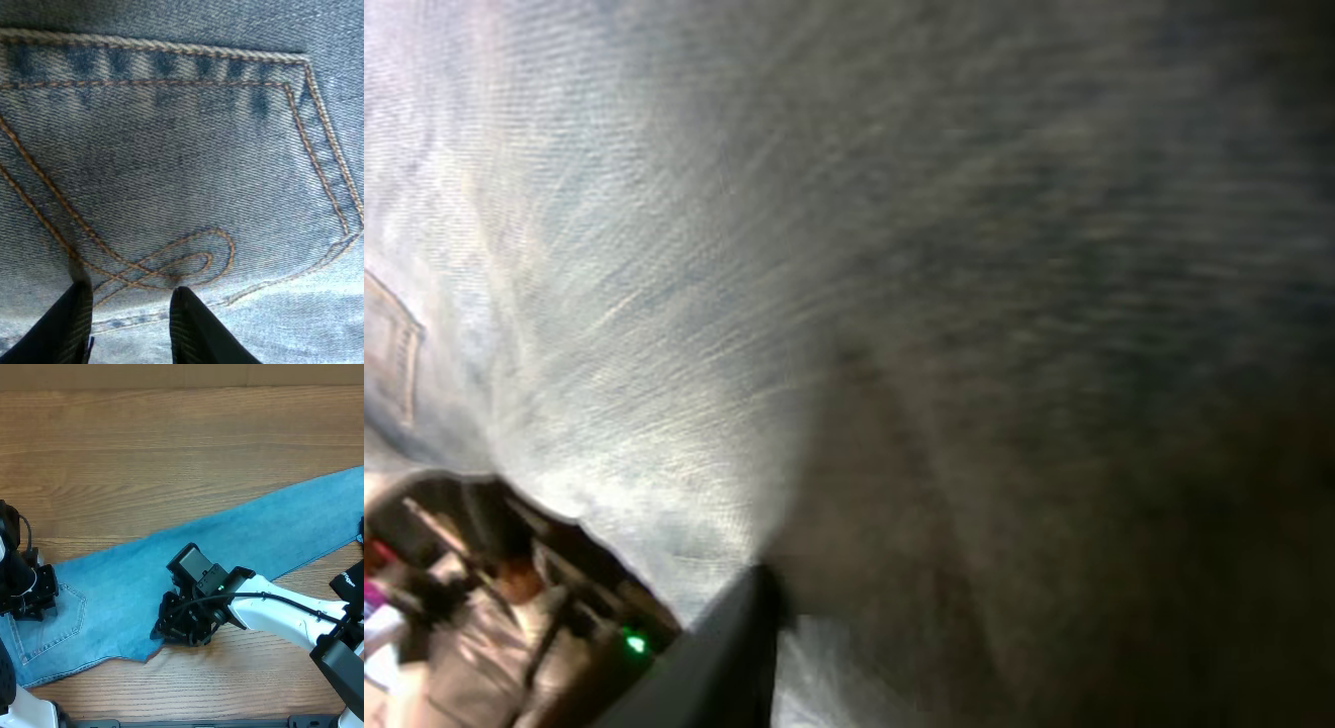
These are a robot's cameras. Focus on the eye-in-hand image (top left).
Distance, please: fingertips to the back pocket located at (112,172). 4.0 cm
